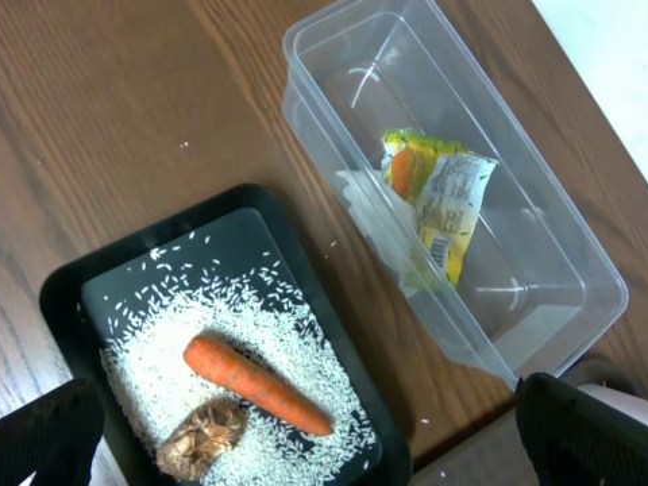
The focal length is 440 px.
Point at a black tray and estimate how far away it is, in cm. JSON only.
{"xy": [78, 328], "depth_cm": 33.7}
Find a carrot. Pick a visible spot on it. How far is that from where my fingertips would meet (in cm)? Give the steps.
Where the fingertips would meet: at (306, 398), depth ≈ 9.5 cm
Carrot: at (213, 358), depth ≈ 33.2 cm
Forward = object depth - fingertip depth = 33.2 - 9.5 = 23.7 cm
Right of the fingertips ≈ -7.2 cm
Down from the fingertips ≈ 5.3 cm
Total distance = √(forward² + right² + down²) = √(23.7² + (-7.2)² + 5.3²) = 25.3 cm
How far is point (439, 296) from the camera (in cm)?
33.0
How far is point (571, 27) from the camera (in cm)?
47.7
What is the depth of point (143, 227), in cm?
36.6
